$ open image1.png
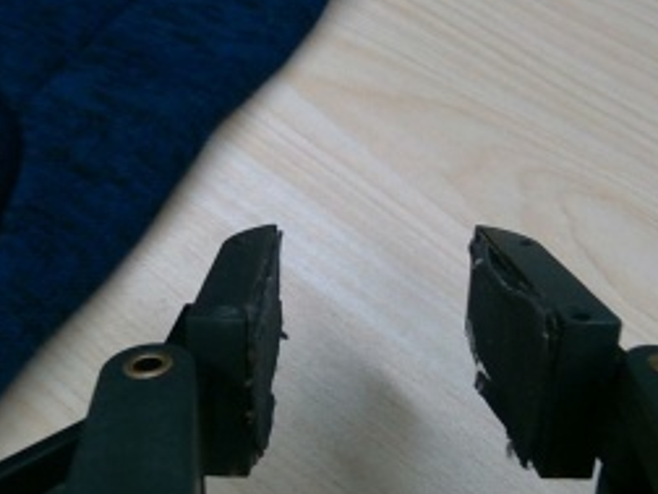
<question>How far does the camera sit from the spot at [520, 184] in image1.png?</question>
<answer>Around 16.5 cm.</answer>
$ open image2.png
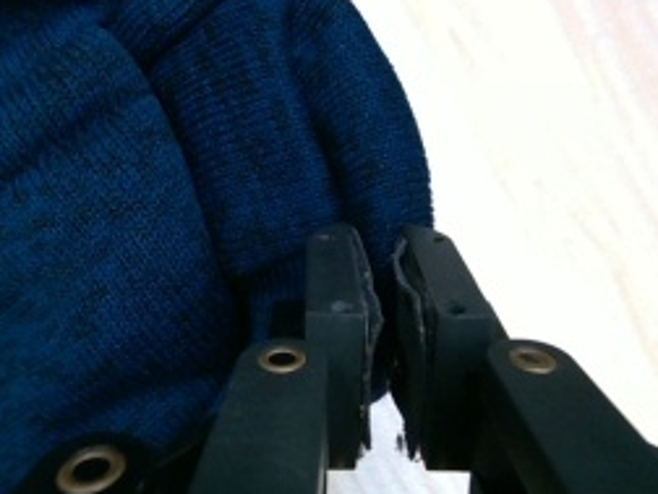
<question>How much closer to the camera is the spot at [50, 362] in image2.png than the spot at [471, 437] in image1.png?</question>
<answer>3.1 cm.</answer>
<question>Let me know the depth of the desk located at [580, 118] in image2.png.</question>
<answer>Around 24.9 cm.</answer>
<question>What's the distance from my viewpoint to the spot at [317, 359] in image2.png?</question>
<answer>Around 7.1 cm.</answer>
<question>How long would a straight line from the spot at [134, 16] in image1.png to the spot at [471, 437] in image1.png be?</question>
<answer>Around 13.9 cm.</answer>
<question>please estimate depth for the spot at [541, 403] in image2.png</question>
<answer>Around 6.3 cm.</answer>
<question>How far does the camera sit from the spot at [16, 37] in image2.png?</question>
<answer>Around 9.2 cm.</answer>
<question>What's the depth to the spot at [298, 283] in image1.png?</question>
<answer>Around 13.7 cm.</answer>
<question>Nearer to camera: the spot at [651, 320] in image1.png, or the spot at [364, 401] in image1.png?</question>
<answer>The spot at [364, 401] in image1.png.</answer>
